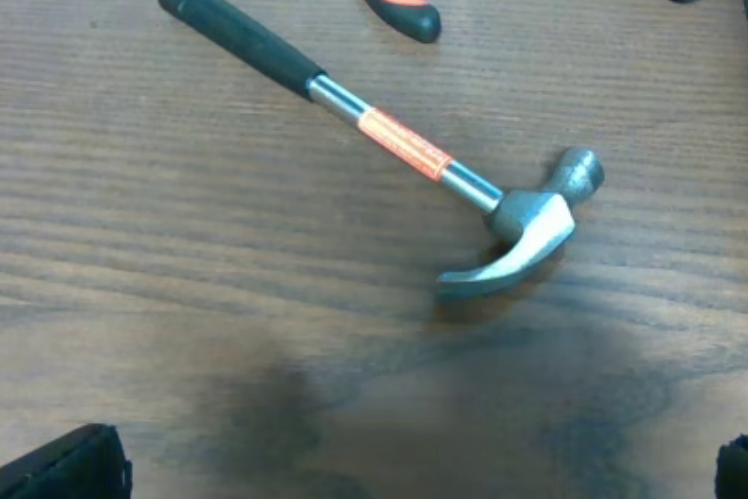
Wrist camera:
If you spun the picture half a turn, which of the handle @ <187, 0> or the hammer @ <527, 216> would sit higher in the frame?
The hammer
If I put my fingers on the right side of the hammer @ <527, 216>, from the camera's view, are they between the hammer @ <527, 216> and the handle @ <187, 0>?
No
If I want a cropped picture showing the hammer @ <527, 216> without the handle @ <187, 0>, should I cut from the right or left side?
Left
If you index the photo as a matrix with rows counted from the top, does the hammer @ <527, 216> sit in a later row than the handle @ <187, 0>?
Yes
